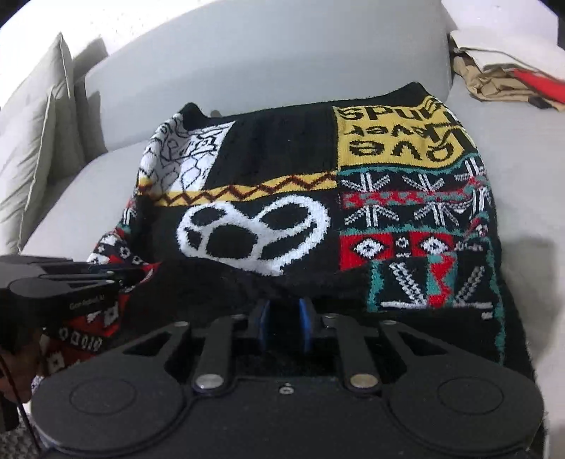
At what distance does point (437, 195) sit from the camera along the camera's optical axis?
219 millimetres

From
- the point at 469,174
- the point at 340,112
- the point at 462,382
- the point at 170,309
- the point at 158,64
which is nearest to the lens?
the point at 462,382

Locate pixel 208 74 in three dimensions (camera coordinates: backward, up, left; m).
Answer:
(-0.400, 0.311, 0.149)

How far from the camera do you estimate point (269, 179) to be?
10.95 inches

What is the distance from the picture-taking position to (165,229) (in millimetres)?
271

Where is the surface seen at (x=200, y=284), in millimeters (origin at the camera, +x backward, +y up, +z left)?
(-161, -28, 57)

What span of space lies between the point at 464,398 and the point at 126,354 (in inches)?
3.66

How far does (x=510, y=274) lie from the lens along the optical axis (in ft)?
0.488

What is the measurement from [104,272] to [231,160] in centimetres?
20.9

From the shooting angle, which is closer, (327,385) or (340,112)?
(327,385)

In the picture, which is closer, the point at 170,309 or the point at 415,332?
the point at 415,332

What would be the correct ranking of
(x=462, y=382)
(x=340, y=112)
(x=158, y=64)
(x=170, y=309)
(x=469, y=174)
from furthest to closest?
(x=158, y=64) → (x=340, y=112) → (x=469, y=174) → (x=170, y=309) → (x=462, y=382)

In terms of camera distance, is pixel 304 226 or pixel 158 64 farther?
pixel 158 64

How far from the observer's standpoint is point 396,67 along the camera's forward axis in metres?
0.322

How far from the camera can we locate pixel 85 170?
19.82 inches

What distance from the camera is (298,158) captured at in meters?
0.286

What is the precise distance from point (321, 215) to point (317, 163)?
2.94 inches

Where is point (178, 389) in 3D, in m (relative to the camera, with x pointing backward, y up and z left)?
(-0.049, -0.034, 0.025)

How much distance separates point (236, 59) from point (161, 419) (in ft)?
1.624

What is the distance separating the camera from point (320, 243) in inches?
8.29

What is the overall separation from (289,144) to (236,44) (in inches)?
9.92

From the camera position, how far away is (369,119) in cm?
30.6

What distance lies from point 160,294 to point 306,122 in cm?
27.6
